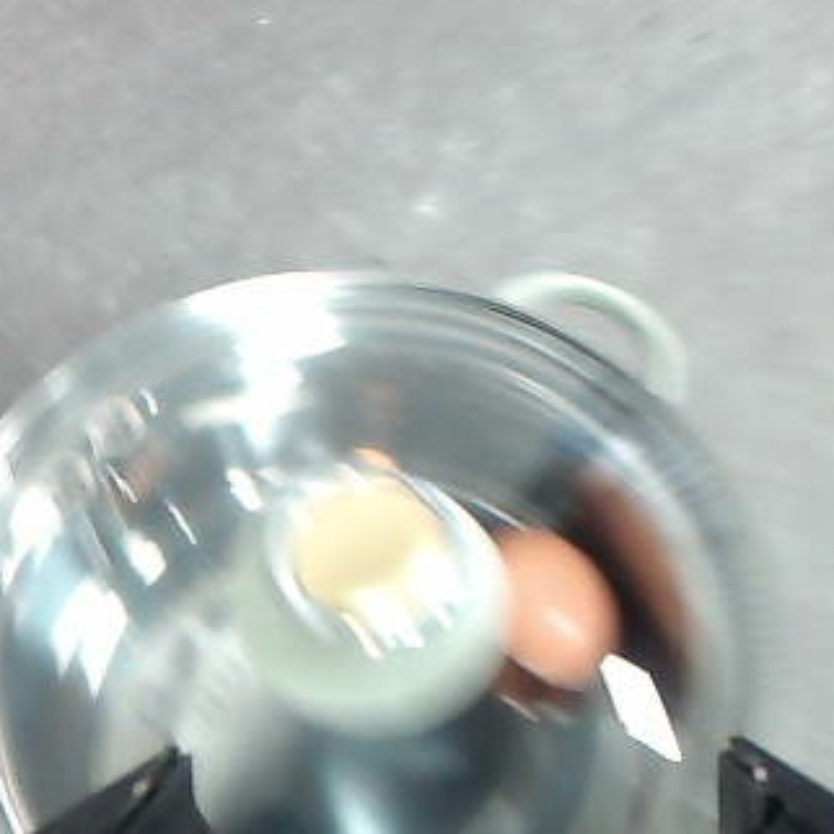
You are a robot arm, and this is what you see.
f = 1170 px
Which direction and how far sideways to align the fingertips with the lid?
2.6 centimetres left

What direction, left or right, puts the gripper in line with the egg @ (560, 607)?
Right

How far to go forward till I'm level with the egg @ (560, 607)?
Around 25.7 centimetres

How far is the lid beyond where the jaws currently end, along the gripper axis?
Around 15.1 centimetres

